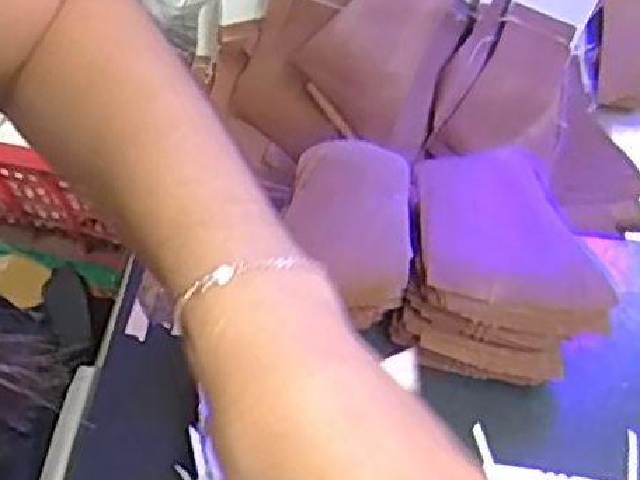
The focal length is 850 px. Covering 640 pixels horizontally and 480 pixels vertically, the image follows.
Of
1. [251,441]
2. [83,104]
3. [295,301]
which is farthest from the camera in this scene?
[83,104]

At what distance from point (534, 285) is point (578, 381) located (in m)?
0.066

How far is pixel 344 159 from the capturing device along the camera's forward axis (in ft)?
1.264

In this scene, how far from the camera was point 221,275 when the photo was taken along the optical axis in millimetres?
247

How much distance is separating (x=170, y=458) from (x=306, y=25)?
238 mm

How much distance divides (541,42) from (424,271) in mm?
165

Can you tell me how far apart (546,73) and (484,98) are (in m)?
0.038

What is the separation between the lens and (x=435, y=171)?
388 mm

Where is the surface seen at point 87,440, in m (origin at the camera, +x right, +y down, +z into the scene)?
(-0.101, 0.087, 0.370)

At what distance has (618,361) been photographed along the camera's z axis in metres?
0.394

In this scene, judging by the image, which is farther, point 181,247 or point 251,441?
point 181,247

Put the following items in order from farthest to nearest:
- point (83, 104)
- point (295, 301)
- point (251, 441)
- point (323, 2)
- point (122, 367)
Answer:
point (323, 2) > point (122, 367) > point (83, 104) > point (295, 301) > point (251, 441)

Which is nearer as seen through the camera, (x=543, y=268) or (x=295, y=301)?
(x=295, y=301)

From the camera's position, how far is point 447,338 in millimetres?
374

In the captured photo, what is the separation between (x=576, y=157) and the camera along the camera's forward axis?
459 millimetres

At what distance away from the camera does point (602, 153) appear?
1.497 ft

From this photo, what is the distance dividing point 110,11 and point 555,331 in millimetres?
222

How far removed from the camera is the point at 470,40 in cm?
44.6

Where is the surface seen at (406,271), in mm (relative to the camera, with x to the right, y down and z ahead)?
(37, 14, 368)

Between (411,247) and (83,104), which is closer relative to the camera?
(83,104)

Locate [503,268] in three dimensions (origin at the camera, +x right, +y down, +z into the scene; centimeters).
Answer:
(7.6, 1.2, 35.8)

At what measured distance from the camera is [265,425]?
0.223 m

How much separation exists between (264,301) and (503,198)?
167mm
